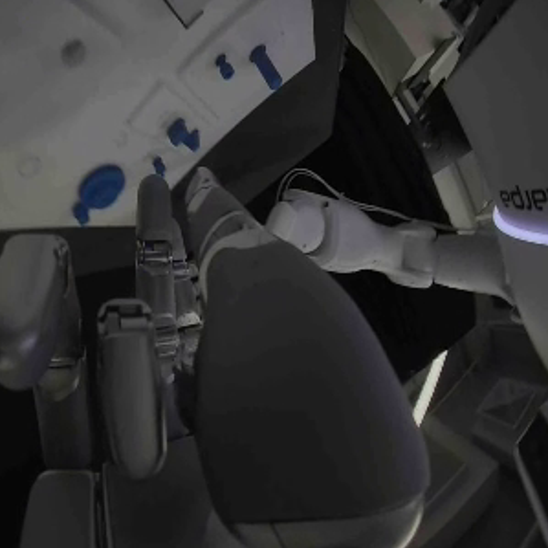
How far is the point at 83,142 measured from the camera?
180 millimetres

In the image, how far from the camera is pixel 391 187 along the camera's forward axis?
52.86 inches

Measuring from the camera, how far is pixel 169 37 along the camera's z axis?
0.162m

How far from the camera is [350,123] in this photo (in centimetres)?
131.9

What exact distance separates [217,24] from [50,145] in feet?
0.584

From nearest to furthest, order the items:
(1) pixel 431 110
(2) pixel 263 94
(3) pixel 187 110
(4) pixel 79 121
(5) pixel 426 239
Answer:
(4) pixel 79 121
(3) pixel 187 110
(2) pixel 263 94
(5) pixel 426 239
(1) pixel 431 110

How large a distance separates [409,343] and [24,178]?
1.636 metres

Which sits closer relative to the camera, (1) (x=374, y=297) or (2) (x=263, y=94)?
(2) (x=263, y=94)

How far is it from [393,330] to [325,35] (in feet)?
4.403

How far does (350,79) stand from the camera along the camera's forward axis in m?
1.278

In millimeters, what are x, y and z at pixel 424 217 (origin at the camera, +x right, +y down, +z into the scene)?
(881, -264, 1309)

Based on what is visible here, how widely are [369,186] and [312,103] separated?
1027 mm

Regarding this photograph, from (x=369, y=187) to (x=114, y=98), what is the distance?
4.605 ft

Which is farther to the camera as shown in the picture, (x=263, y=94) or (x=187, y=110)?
(x=263, y=94)

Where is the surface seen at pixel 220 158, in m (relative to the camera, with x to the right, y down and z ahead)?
(-0.091, -0.166, 0.417)

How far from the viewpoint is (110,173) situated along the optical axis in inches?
9.29

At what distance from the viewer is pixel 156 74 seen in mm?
184

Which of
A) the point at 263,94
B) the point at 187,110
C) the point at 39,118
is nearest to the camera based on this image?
the point at 39,118

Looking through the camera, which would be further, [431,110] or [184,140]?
[431,110]

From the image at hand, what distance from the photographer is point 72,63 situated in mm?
110

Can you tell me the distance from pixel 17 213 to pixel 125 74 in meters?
0.174

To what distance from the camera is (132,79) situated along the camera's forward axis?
17.0 centimetres

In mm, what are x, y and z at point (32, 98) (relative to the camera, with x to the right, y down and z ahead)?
(-164, -106, 102)
